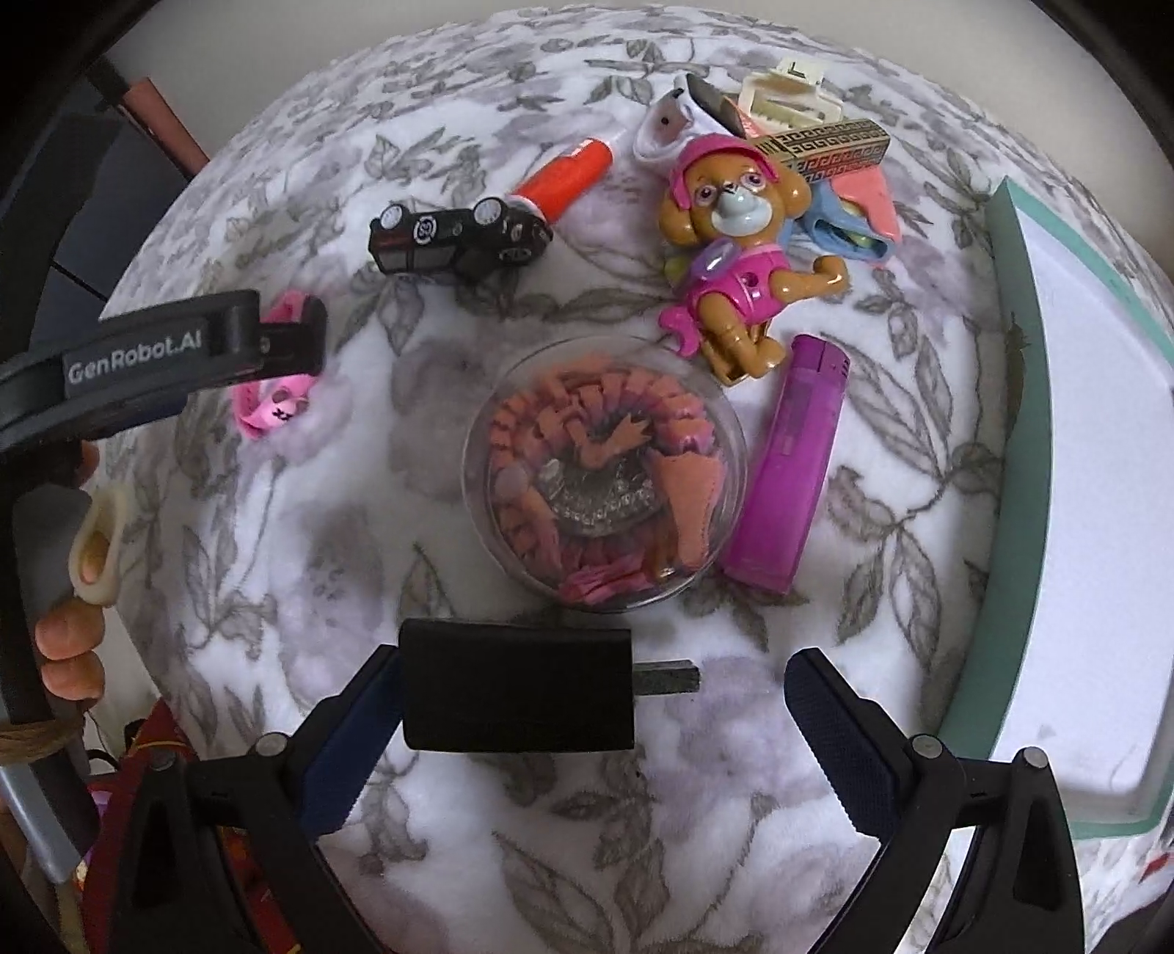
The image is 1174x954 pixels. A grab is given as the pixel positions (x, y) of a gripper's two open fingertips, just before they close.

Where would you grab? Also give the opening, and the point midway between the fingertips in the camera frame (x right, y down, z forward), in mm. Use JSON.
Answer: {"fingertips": [[542, 580], [544, 762]], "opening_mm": 50, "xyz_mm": [-14, 41, 114]}

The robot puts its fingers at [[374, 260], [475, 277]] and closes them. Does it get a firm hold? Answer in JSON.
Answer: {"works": false, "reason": "finger_hits_object"}

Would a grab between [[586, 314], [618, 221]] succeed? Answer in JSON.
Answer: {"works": false, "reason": "misses"}

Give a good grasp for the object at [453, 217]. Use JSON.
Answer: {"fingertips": [[471, 325], [525, 208]]}

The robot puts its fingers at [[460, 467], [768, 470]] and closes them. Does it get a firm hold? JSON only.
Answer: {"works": true}

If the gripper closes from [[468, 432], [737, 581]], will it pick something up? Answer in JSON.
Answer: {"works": true}

